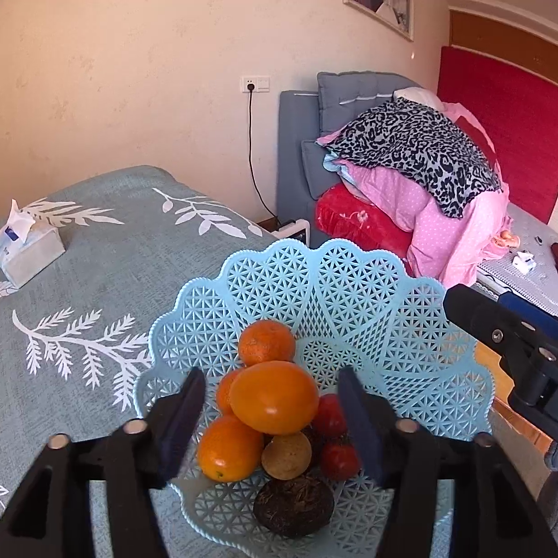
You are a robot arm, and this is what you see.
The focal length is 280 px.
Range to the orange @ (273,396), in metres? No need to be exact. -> about 0.12m
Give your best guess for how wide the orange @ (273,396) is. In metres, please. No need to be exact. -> about 0.04m
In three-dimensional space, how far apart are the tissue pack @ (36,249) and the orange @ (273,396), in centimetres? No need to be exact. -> about 35cm
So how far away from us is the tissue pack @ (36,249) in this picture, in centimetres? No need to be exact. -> about 26cm
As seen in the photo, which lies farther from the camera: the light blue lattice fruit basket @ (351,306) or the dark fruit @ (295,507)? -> the light blue lattice fruit basket
